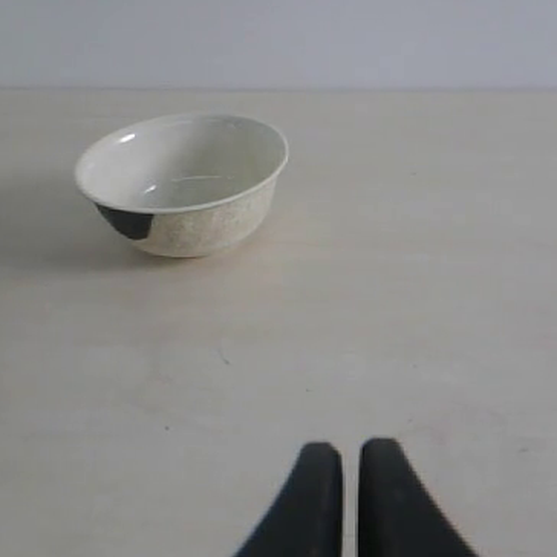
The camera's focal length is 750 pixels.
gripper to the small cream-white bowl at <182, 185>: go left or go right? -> left
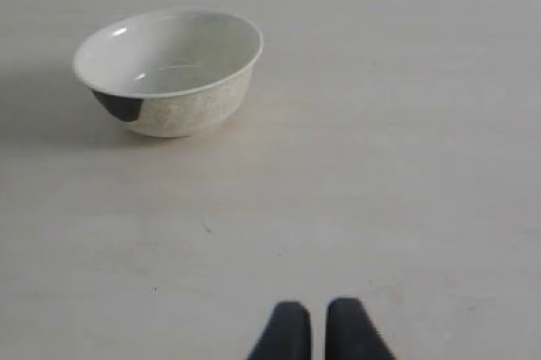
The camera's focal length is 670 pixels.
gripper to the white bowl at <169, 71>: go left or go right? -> left
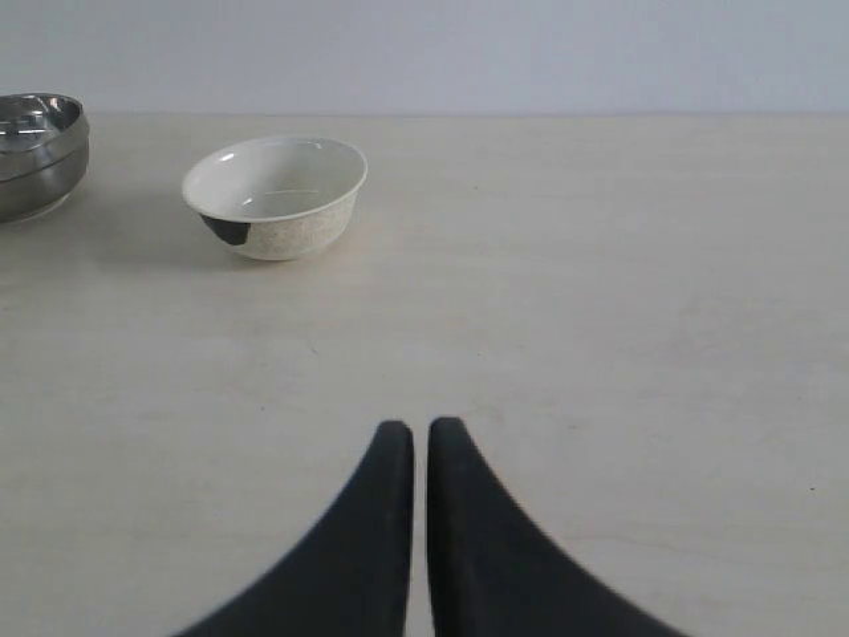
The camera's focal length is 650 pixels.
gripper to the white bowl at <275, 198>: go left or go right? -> left
